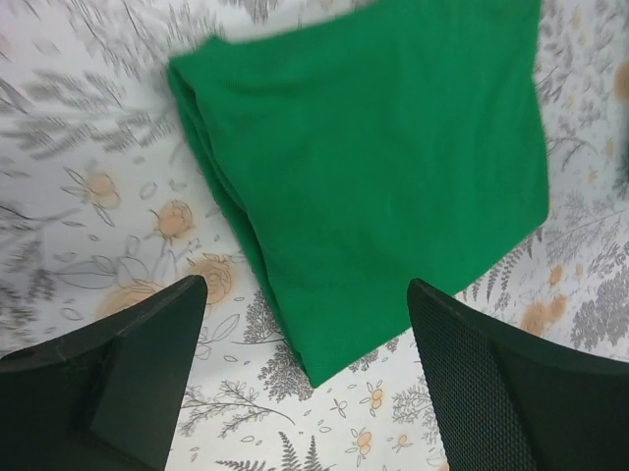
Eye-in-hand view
Q: Suppose you drive the end effector forward by 140 mm. Would you still come up short of the green cloth @ (368,142)? Write 1 for yes and 0 for no.
A: 0
Q: For this image, determine the depth of the floral table cover @ (110,215). (in millimetres) Tell me briefly.
A: Estimated at 188 mm.
Q: I need to line up with the green cloth @ (368,142). How far sideways (millimetres)? Answer in a sentence.
A: My estimate is 35 mm right.
Q: Exercise: find the lateral displacement from the fingertips to the floral table cover @ (110,215). (in millimetres) Tell me briefly.
A: About 95 mm left.
